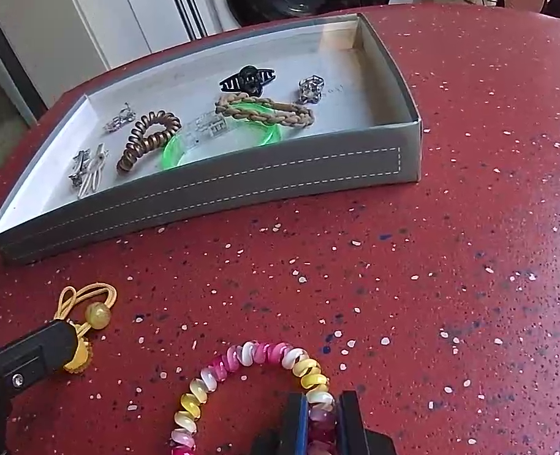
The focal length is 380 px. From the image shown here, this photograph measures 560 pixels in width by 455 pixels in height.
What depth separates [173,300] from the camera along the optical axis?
172mm

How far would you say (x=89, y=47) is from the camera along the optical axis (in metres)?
0.865

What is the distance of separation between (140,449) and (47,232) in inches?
5.98

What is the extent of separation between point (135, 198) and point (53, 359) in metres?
0.095

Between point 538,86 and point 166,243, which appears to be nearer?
point 166,243

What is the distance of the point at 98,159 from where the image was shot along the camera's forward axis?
0.948 ft

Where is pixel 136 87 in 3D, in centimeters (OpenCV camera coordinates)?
(-14.9, -15.1, 35.5)

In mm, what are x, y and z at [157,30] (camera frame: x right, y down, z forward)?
(-425, -694, 1129)

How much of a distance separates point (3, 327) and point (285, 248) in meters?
0.202

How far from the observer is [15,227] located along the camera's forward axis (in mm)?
205

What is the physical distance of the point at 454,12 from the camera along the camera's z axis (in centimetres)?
37.6

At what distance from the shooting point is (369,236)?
168 millimetres

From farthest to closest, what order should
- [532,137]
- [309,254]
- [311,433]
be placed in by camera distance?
[532,137] → [309,254] → [311,433]

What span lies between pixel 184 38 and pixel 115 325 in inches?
48.74

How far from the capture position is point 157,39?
1153mm

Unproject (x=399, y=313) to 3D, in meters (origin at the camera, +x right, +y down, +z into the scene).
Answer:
(0.046, 0.033, 0.139)

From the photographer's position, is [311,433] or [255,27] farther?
[255,27]

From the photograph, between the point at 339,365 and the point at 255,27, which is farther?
the point at 255,27

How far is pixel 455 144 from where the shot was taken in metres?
0.201

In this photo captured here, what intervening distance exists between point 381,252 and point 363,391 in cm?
6.3

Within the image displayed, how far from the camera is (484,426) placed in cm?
10.0

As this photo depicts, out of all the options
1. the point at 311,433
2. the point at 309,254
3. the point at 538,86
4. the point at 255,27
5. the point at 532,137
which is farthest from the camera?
the point at 255,27

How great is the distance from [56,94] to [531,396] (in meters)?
1.255
